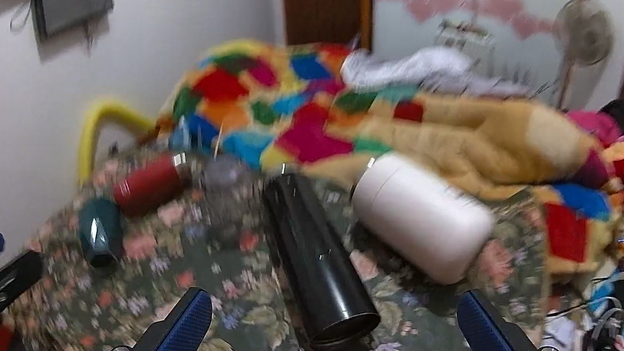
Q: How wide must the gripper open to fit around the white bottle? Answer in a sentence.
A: It measures about 8.3 centimetres.
